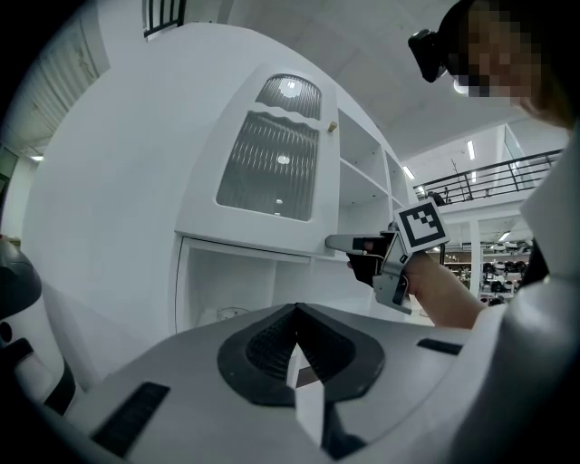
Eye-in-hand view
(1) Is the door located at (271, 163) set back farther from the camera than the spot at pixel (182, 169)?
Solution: No
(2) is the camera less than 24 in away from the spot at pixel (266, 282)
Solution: Yes
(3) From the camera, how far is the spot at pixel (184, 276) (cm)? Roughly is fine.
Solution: 20 cm
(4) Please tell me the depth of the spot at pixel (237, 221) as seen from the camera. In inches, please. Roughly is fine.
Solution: 9 in
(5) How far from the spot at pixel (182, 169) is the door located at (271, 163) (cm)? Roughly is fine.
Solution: 35 cm
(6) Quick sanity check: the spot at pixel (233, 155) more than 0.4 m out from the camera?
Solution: No
